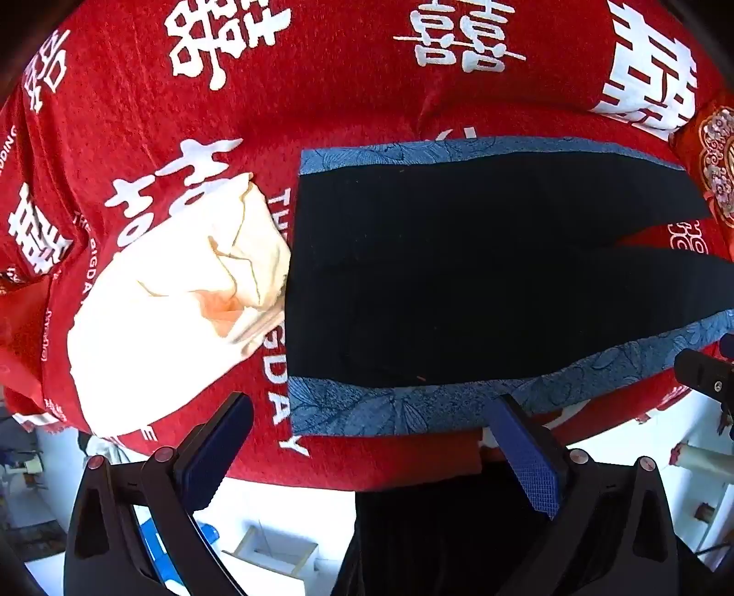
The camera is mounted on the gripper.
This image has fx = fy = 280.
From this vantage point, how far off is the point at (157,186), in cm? 39.5 centimetres
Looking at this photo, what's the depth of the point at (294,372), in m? 0.274 metres
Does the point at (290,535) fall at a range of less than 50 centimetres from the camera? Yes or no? no
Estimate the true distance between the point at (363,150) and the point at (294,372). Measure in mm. 296 millimetres
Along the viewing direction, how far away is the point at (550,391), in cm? 24.0 centimetres
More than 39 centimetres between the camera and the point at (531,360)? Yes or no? no
